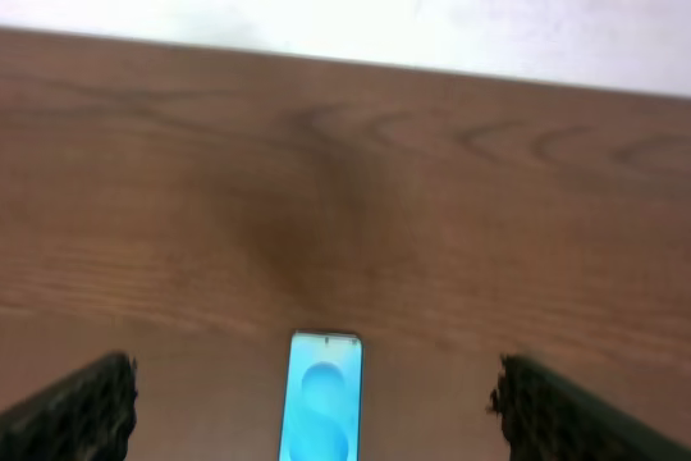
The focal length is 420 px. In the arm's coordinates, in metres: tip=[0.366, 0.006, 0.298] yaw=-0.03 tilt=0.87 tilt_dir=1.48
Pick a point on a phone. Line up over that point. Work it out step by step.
Phone: at (321, 401)
Spot straight below the gripper: (288, 403)
Gap right in the image ≈ 0.029 m
Gap up in the image ≈ 0.003 m
Image right, in the arm's axes = (cos(yaw), sin(yaw)) = (cos(-0.03), sin(-0.03)) = (1.000, -0.030)
Image up, in the arm's axes = (-sin(yaw), cos(yaw)) = (0.030, 1.000)
Move = gap right · image right + gap up · image up = 0.029 · (1.000, -0.030) + 0.003 · (0.030, 1.000) = (0.029, 0.002) m
New position = tip + move = (0.366, 0.006) + (0.029, 0.002) = (0.395, 0.008) m
Distance to move = √(0.029² + 0.002²) = 0.029 m
Lined up already (within 0.02 m)? 0.029 ≥ 0.02, so no
